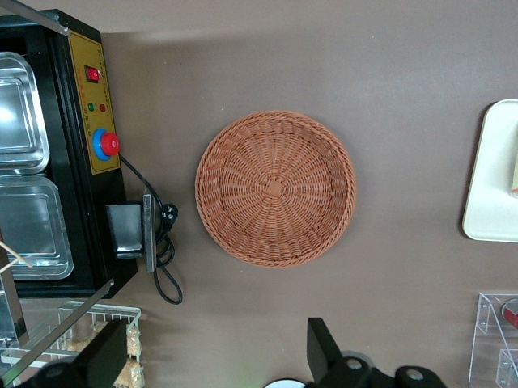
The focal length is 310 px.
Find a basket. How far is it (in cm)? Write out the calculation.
Location: (276, 181)
Endpoints: (196, 189), (354, 189)
Apparent span = 354 - 196 = 158 px
True span: about 28.8 cm
Distance = focal length * true span / apparent span = 310 * 28.8 / 158 = 56.5 cm
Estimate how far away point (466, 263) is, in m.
0.630
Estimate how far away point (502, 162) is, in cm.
57.8
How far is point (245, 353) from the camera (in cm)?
71.4
